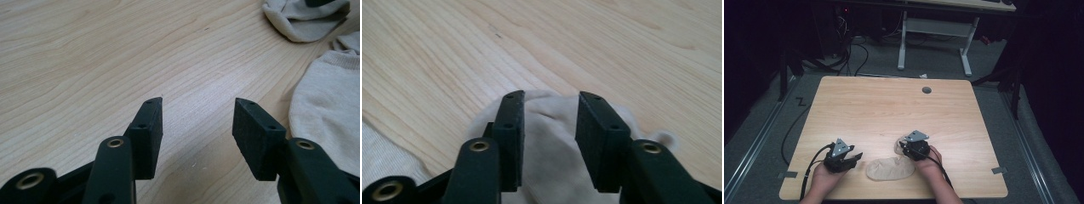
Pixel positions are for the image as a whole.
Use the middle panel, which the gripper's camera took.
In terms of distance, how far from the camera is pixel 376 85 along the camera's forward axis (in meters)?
0.142

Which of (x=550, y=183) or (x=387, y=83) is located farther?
(x=387, y=83)

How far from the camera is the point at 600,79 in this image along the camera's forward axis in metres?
0.170

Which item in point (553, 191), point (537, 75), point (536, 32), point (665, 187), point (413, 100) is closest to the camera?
point (665, 187)

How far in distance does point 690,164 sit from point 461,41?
175 mm

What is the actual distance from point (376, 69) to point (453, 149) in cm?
8.0

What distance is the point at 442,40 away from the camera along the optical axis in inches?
6.65

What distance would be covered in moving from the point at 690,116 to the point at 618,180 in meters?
0.118

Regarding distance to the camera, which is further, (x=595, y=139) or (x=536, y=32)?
(x=536, y=32)

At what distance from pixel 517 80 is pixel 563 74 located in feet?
0.111

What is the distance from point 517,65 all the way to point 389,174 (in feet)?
0.335

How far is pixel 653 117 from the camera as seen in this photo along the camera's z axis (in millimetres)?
159

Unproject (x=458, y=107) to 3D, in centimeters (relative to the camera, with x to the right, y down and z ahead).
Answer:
(-5.2, 0.4, 14.2)

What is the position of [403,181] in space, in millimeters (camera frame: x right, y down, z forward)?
(-37, 21, 59)

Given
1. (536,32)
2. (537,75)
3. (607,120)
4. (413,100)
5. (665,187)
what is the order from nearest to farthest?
(665,187) < (607,120) < (413,100) < (537,75) < (536,32)

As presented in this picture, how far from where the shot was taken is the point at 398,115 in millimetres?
134

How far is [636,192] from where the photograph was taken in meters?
0.066

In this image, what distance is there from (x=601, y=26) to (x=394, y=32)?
0.166 meters

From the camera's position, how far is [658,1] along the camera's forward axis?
0.237 metres

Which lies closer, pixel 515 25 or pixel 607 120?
pixel 607 120

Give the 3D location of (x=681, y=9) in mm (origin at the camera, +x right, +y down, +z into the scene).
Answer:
(138, -91, 234)

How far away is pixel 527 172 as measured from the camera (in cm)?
10.9

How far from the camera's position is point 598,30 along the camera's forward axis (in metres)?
0.199
